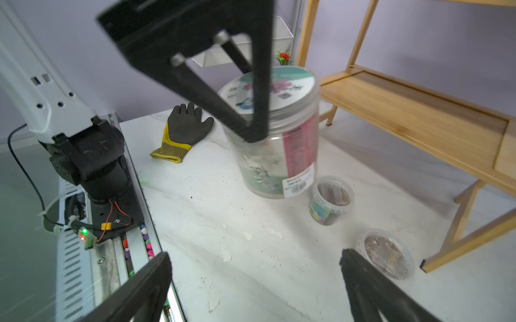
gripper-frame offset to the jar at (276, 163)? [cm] right 1.6 cm, up 2.1 cm and forward 6.0 cm
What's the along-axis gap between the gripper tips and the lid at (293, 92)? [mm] 67 mm
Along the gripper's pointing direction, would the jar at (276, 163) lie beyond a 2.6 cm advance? yes
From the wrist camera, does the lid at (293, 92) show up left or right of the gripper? right
